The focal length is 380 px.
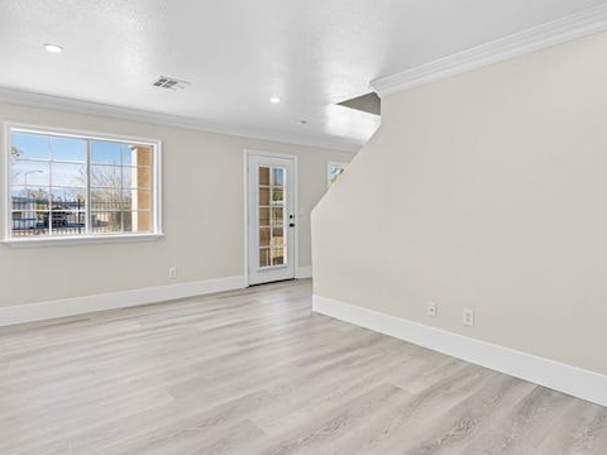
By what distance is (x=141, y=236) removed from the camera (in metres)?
4.71

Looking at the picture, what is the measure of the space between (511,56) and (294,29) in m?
1.59

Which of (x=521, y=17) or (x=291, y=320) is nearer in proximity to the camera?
(x=521, y=17)

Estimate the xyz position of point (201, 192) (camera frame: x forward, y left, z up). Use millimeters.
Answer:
(5298, 1447, 498)

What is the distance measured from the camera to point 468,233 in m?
3.06

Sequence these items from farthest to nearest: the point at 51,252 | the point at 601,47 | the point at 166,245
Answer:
1. the point at 166,245
2. the point at 51,252
3. the point at 601,47

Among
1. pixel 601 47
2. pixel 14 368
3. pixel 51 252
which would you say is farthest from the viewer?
pixel 51 252

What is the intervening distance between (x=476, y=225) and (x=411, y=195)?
63 centimetres

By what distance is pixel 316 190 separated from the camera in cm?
671

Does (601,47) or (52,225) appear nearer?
(601,47)

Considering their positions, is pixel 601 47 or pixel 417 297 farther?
pixel 417 297

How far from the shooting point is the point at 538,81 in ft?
8.70

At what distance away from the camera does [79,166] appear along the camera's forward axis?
4303mm

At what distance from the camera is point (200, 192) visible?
5.28 meters

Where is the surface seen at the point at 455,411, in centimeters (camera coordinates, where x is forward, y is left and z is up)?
(234, -91, -110)

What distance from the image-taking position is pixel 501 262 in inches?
113

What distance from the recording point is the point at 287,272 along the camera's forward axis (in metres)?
6.44

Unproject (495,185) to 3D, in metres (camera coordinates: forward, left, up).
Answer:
(2.89, -1.43, 0.32)

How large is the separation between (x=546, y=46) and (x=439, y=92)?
0.80m

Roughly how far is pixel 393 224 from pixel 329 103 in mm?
1642

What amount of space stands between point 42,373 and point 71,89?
2653 millimetres

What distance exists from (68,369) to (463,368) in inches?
118

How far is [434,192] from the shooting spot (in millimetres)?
3267
